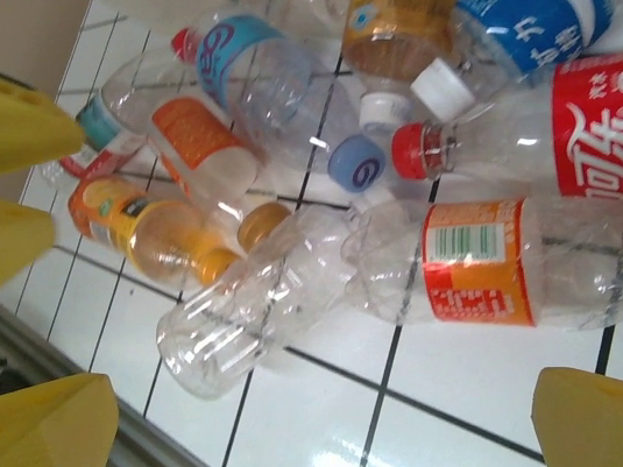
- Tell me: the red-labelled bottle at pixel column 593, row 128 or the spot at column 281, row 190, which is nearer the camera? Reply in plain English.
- Of the red-labelled bottle at pixel column 593, row 128 and the spot at column 281, row 190, the lower depth value goes to the red-labelled bottle at pixel column 593, row 128.
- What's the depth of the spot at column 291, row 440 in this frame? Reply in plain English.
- In camera coordinates, the spot at column 291, row 440 has a depth of 11.5 inches.
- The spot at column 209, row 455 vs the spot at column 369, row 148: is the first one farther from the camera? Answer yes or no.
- yes
